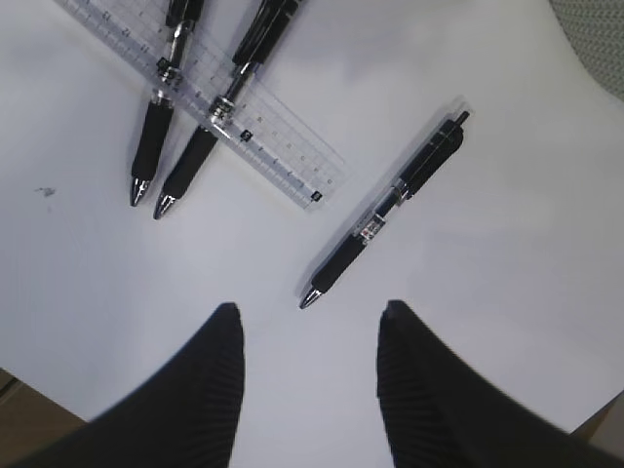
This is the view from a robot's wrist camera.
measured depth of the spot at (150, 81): 23.2 centimetres
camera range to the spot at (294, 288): 28.7 centimetres
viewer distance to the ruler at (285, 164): 25.9 centimetres
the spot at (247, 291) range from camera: 28.1 centimetres
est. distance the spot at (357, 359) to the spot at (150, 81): 20.6 centimetres
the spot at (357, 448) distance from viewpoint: 33.5 centimetres
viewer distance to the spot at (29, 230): 24.8 centimetres
